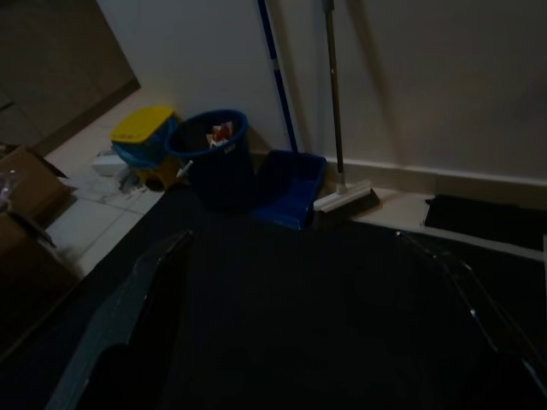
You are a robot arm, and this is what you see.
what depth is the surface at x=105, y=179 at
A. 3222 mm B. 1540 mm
B
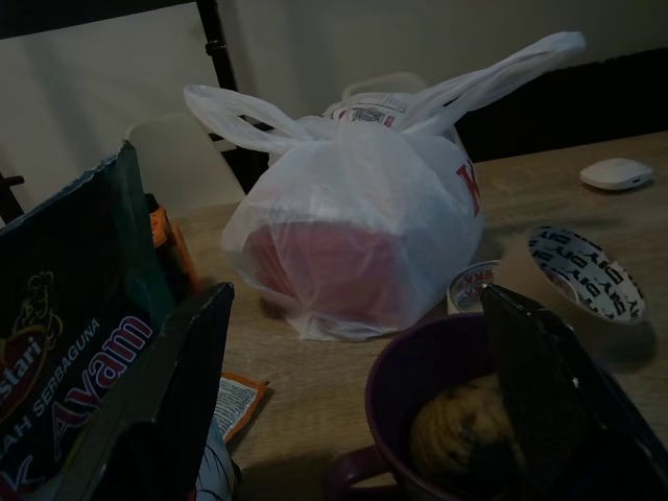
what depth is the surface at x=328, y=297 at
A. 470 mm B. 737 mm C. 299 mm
C
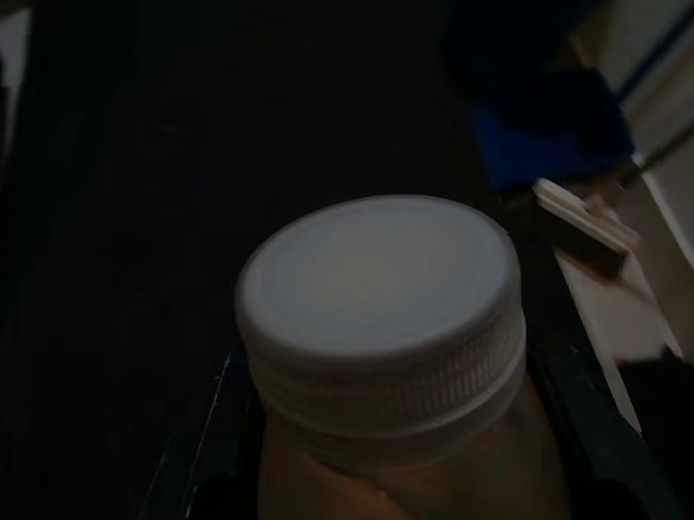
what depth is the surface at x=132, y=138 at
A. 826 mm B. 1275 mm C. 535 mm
A
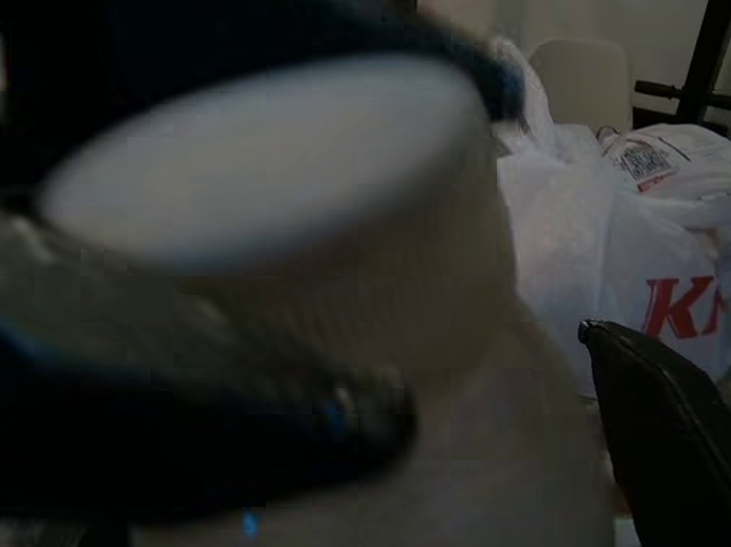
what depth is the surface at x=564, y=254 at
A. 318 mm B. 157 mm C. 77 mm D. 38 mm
A
